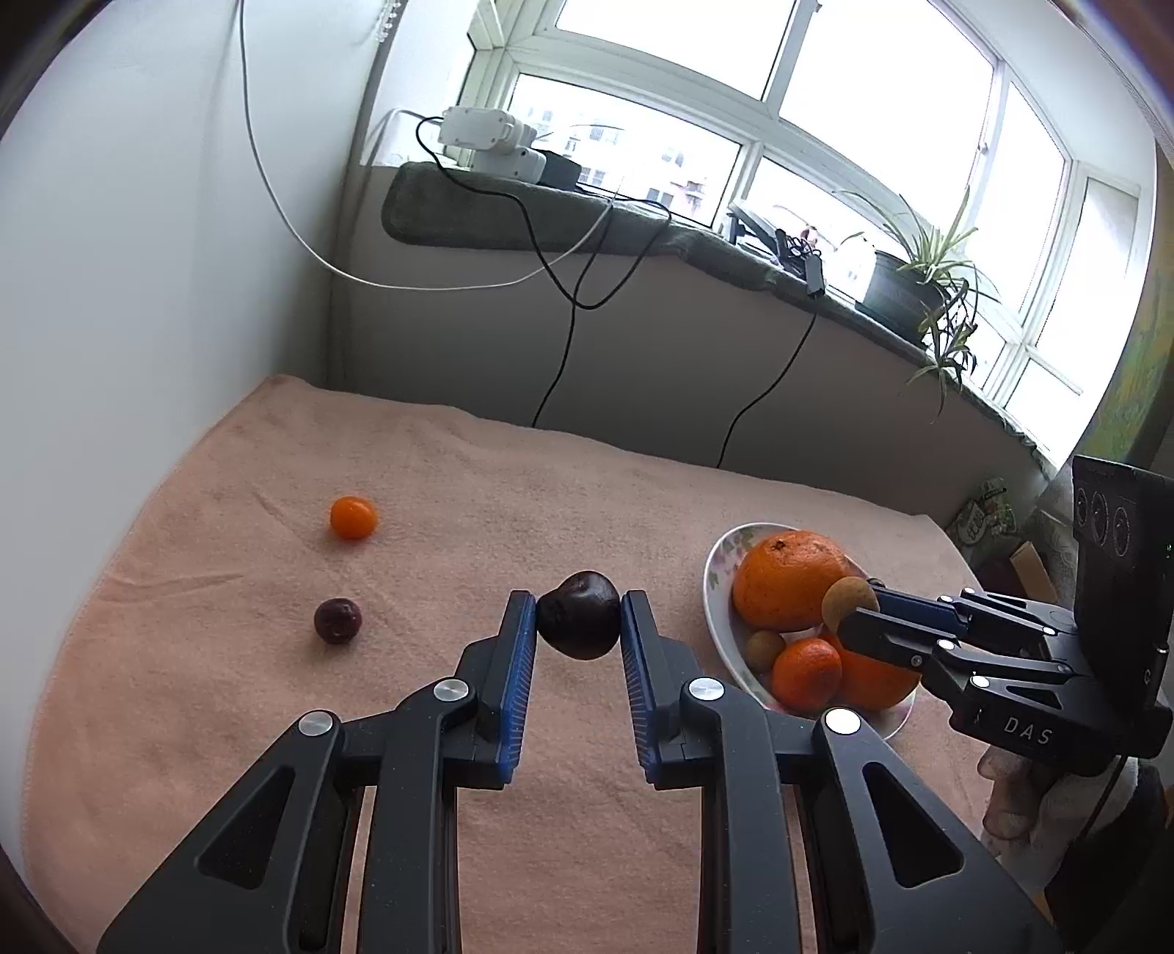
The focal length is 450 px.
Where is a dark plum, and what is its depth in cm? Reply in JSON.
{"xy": [579, 616], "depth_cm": 11.7}
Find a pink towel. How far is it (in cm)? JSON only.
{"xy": [441, 478], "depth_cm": 29.9}
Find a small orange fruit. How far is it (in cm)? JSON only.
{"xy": [352, 516], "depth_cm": 23.2}
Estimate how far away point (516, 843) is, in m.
0.140
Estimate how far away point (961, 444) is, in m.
0.615
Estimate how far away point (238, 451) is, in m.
0.253
